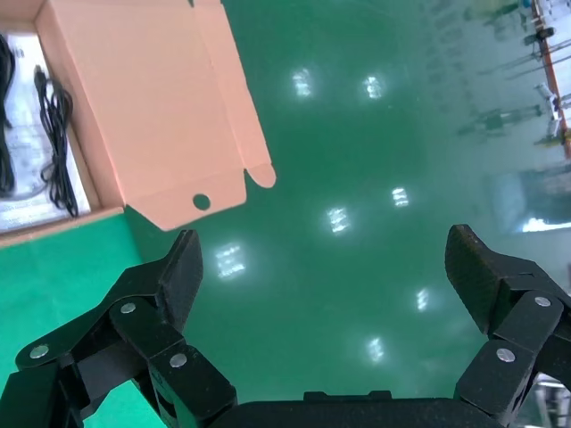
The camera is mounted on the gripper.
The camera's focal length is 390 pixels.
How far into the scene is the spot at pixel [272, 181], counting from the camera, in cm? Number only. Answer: 59.3
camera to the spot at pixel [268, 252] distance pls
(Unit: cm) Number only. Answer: 58.8
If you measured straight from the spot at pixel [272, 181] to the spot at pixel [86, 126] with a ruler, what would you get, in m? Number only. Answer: 0.258
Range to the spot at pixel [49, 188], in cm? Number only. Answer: 43.5
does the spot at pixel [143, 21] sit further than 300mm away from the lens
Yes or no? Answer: yes
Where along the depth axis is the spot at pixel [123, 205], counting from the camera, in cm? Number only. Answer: 44.1
